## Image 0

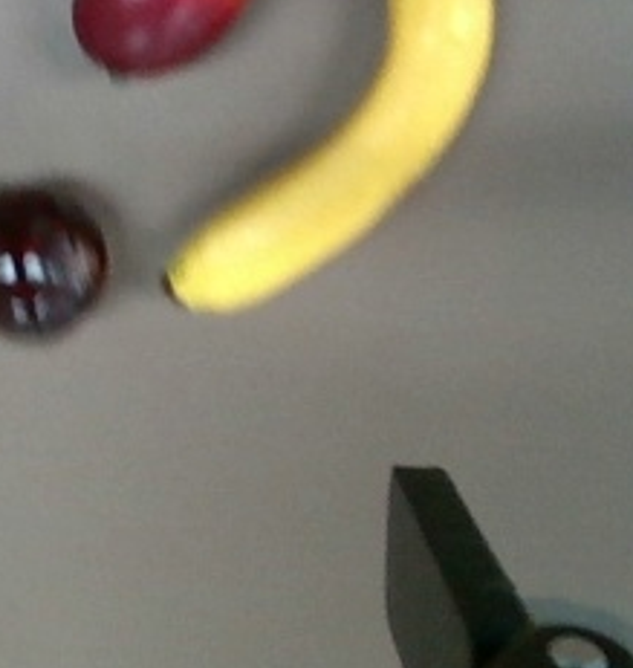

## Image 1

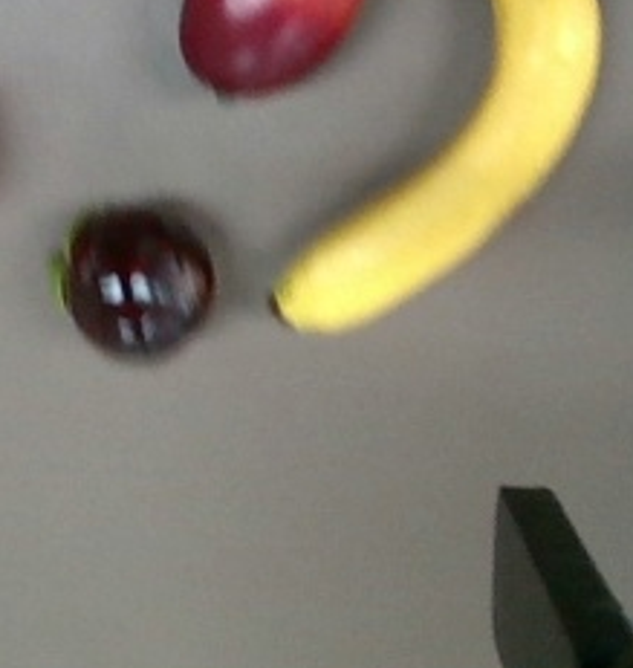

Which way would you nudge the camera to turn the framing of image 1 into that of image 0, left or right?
right

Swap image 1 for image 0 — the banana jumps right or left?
left

